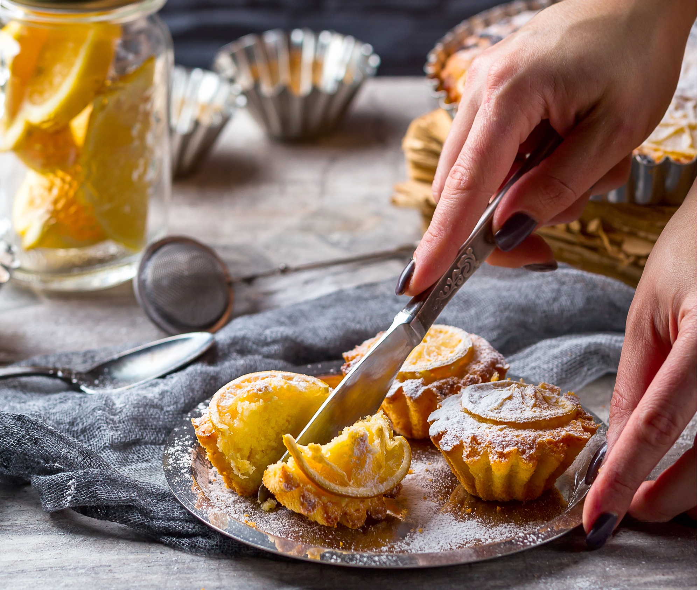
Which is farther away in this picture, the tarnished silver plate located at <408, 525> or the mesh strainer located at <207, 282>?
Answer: The mesh strainer
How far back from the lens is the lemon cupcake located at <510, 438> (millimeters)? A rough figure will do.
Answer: About 488 mm
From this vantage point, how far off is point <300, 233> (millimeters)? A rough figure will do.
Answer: About 791 mm
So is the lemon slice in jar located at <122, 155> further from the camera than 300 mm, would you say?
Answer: Yes
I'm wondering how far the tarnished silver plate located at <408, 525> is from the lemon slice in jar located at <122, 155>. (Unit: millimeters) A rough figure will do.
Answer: About 298 mm
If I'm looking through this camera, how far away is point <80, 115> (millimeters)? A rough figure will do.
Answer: About 651 mm
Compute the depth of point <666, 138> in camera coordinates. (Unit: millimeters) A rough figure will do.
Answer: About 657 mm
